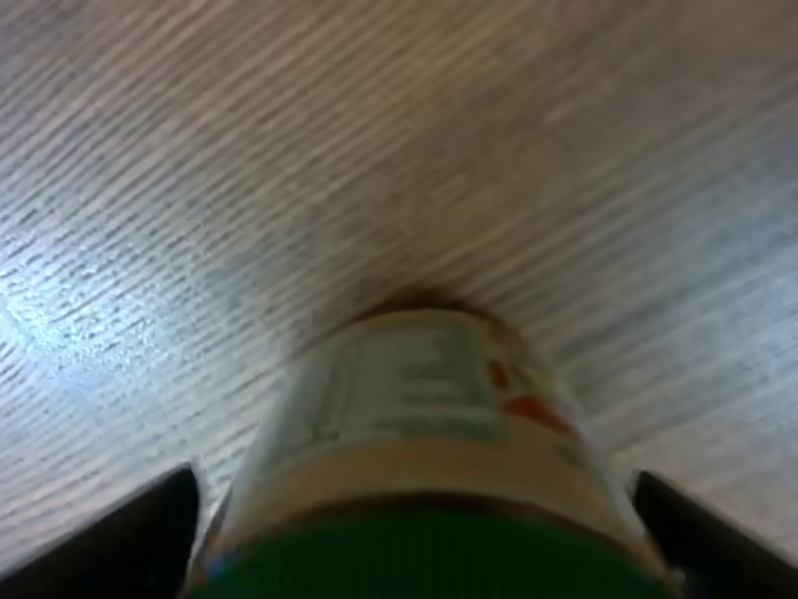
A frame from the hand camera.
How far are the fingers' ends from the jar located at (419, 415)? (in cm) ~2.8 cm
